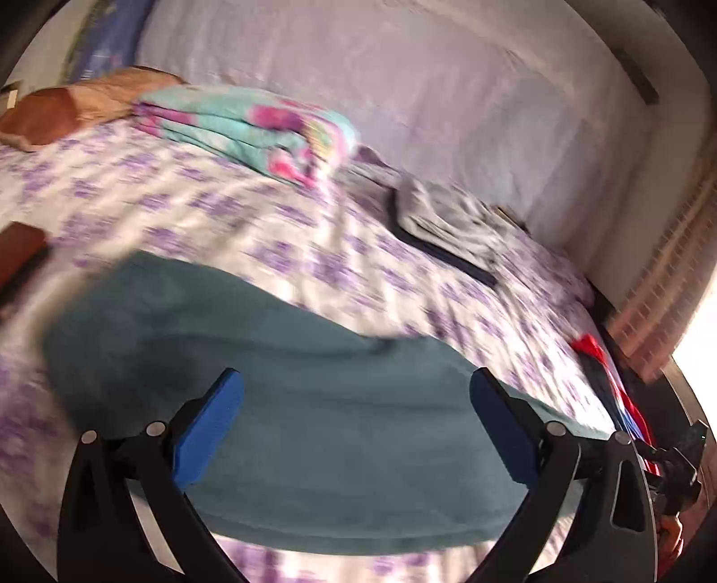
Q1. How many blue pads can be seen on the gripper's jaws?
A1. There are two blue pads.

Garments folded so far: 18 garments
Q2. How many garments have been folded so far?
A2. So far, 18 garments have been folded.

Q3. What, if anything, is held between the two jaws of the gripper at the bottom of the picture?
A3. Nothing is clearly gripped

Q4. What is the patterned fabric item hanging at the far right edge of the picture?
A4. A curtain

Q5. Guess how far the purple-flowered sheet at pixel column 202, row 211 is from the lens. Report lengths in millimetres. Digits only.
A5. 247

